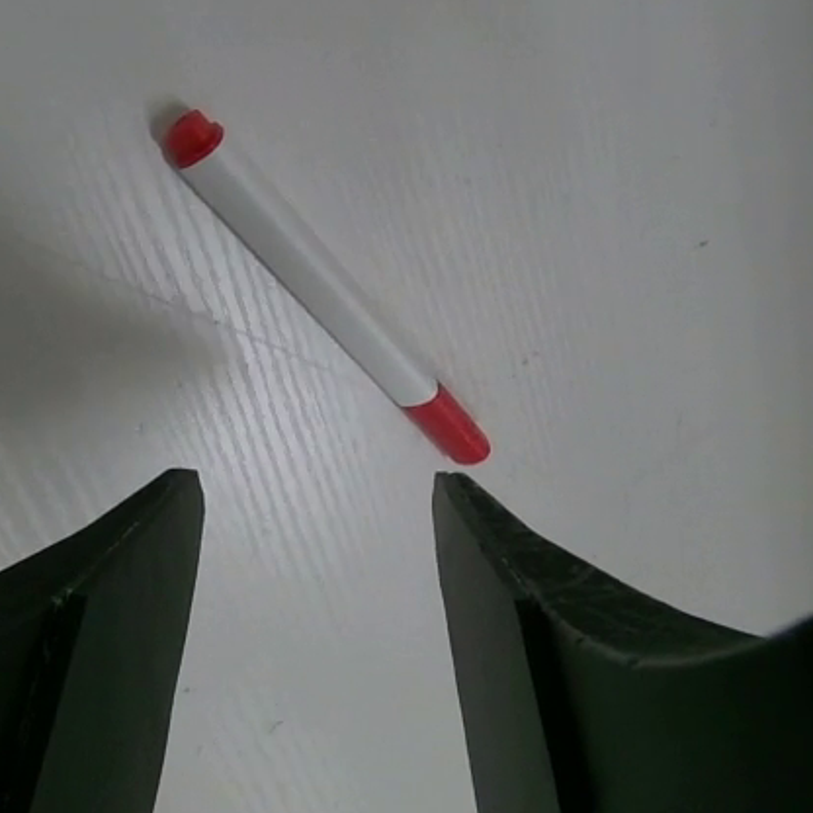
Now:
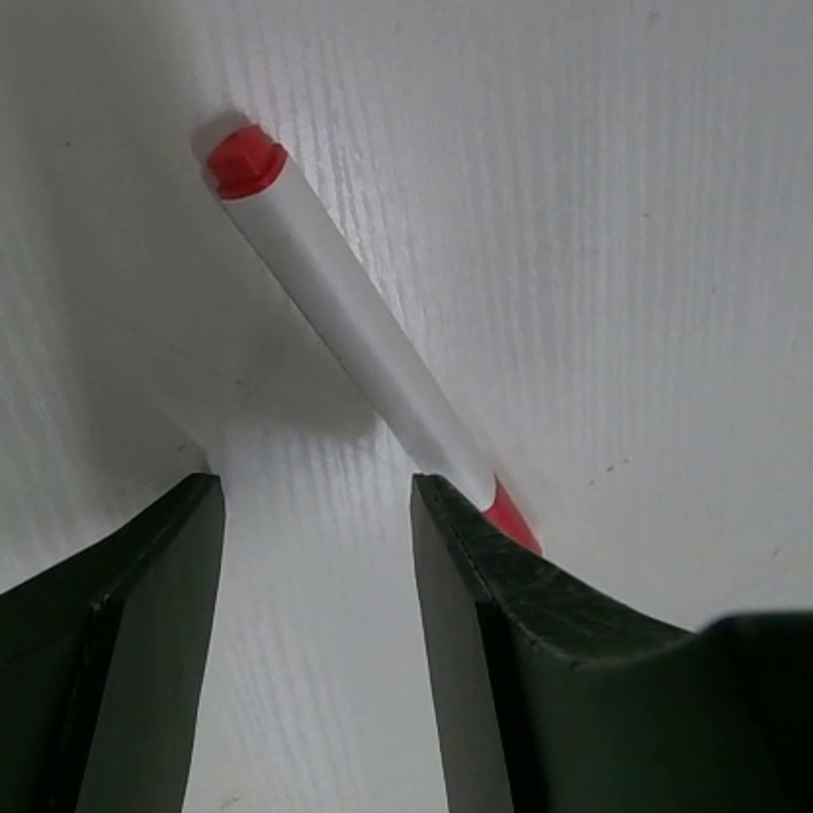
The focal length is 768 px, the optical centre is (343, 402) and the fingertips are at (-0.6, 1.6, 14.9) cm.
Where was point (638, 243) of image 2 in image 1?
[498, 169]
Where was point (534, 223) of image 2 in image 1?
[416, 164]
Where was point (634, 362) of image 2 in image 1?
[520, 267]
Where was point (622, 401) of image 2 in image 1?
[519, 302]
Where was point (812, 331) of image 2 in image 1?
[652, 223]
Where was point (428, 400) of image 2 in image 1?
[378, 322]
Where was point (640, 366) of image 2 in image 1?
[525, 270]
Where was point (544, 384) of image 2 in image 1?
[454, 294]
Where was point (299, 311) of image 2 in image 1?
[252, 254]
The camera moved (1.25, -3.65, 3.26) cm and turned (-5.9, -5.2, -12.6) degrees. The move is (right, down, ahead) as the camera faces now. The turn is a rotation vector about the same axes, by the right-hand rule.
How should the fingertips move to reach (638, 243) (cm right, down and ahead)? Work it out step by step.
In image 1: (498, 169)
Lens distortion: small
Without the rotation = (498, 169) rotated by (5.9, 5.2, 12.6) degrees = (638, 123)
Disparity in y = 123 − 243 = -120 px
Pixels from centre = 123 − 402 = -279 px
Depth = (focal length × move down − pixels from centre × move ahead) / disparity = (768 × (-3.65) − (-279) × 3.26) / (-120) = (-2803.2 − (-909.54)) / (-120) = -1893.66 / (-120) = 15.8 cm
Right of the camera = (x − centre x) × depth / focal length = (638 − 343) × 15.8 / 768 = 6.1 cm
Down from the camera = (y − centre y) × depth / focal length = (243 − 402) × 15.8 / 768 = -3.3 cm
Offset = (right, down, depth) − fingertips = (6.1, -3.3, 15.8) − (-0.6, 1.6, 14.9) = (6.7, -4.9, 0.9) cm
Between the fingers? no
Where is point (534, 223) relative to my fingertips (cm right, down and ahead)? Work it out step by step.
In image 1: (416, 164)
Lens distortion: small
Without the rotation = (416, 164) rotated by (5.9, 5.2, 12.6) degrees = (553, 101)
Disparity in y = 101 − 223 = -122 px
Pixels from centre = 101 − 402 = -301 px
Depth = (focal length × move down − pixels from centre × move ahead) / disparity = (768 × (-3.65) − (-301) × 3.26) / (-122) = (-2803.2 − (-981.26)) / (-122) = -1821.94 / (-122) = 14.9 cm
Right of the camera = (x − centre x) × depth / focal length = (534 − 343) × 14.9 / 768 = 3.7 cm
Down from the camera = (y − centre y) × depth / focal length = (223 − 402) × 14.9 / 768 = -3.5 cm
Offset = (right, down, depth) − fingertips = (3.7, -3.5, 14.9) − (-0.6, 1.6, 14.9) = (4.3, -5.1, 0.0) cm
Between the fingers? no
